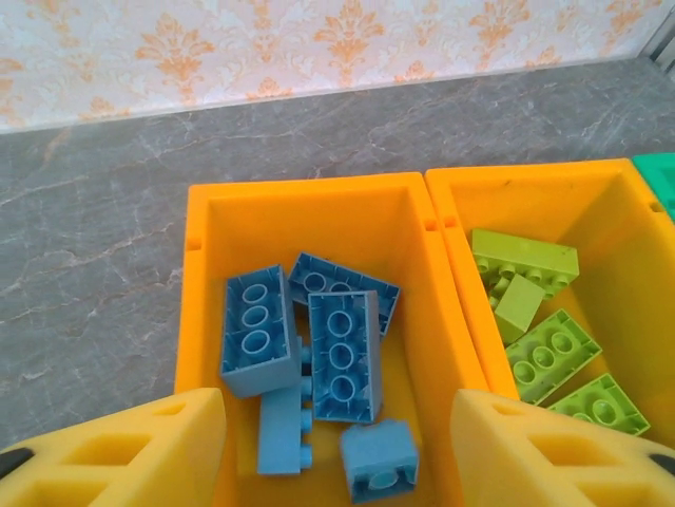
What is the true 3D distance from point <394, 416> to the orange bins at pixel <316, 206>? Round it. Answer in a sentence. They're about 5 inches apart.
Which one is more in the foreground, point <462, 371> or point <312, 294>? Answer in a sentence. I'd say point <462, 371>.
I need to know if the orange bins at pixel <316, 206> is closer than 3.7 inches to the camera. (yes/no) no
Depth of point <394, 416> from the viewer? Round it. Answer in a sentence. That's 9 inches.
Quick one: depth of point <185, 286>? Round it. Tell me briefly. Estimated at 7 inches.
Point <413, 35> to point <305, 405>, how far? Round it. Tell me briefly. 13 inches or so.
